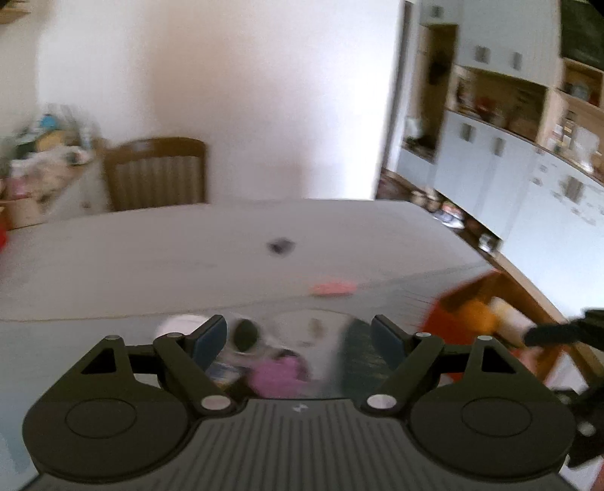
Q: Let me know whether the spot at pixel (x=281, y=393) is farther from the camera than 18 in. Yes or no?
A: no
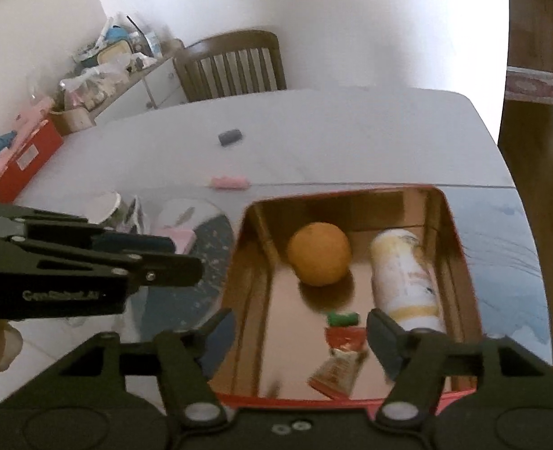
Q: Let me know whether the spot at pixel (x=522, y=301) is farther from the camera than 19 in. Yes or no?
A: no
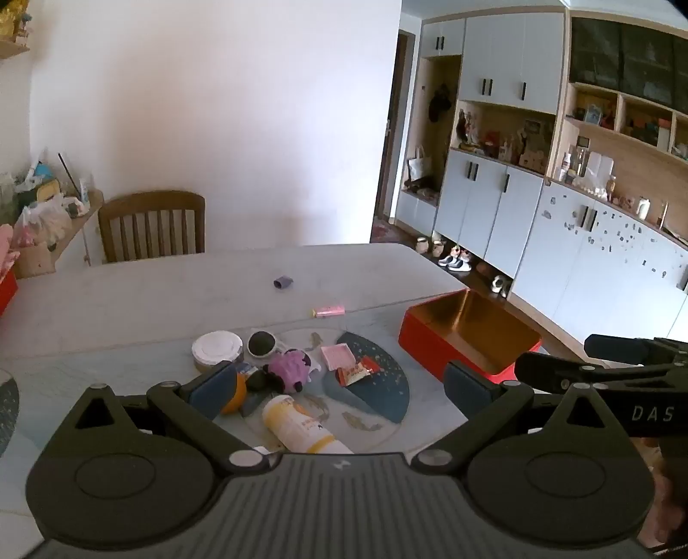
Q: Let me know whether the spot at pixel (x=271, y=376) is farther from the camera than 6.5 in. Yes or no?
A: yes
